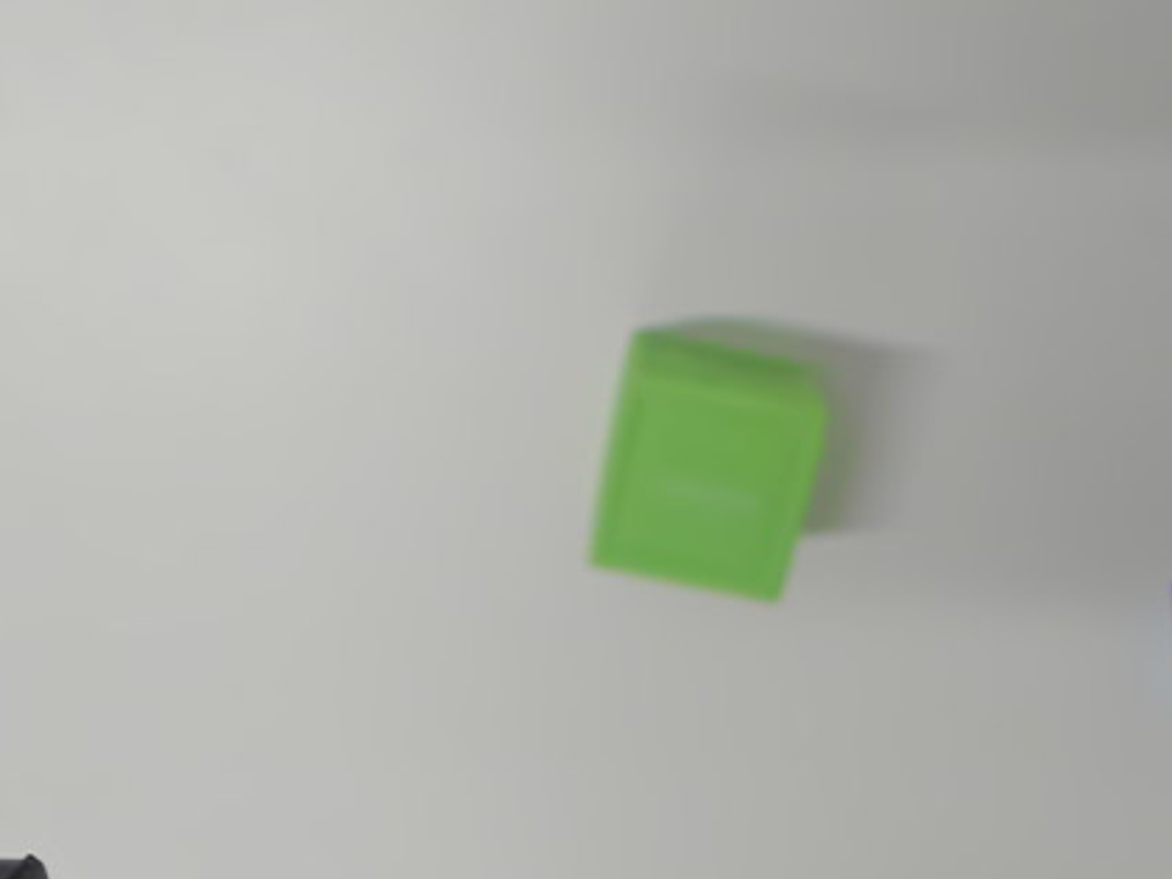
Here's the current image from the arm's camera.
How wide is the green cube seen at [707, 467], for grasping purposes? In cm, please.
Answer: Roughly 5.6 centimeters.
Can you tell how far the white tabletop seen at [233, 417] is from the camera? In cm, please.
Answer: I'd say 42.5 centimeters.
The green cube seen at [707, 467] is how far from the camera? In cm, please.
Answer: 37.1 centimeters, roughly.
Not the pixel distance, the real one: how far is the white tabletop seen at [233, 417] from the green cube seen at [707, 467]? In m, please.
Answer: approx 0.151 meters
